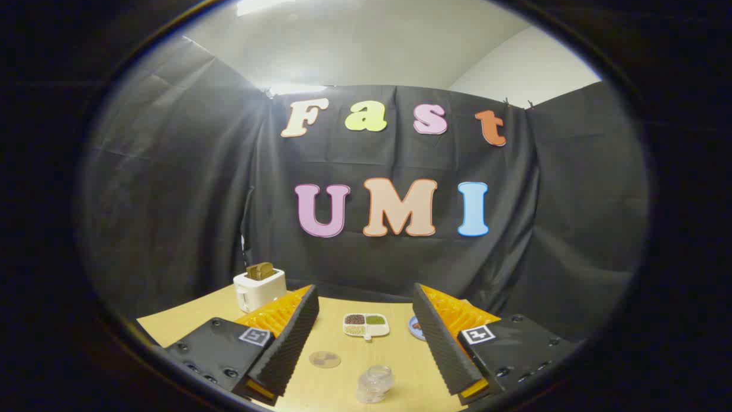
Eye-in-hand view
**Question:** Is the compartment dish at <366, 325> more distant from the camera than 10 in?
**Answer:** yes

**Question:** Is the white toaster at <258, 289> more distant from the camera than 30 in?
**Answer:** no

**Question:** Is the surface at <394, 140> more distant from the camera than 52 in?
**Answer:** no

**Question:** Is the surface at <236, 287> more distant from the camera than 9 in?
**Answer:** yes

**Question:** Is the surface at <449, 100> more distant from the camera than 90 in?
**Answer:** no

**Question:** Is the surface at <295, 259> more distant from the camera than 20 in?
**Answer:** yes

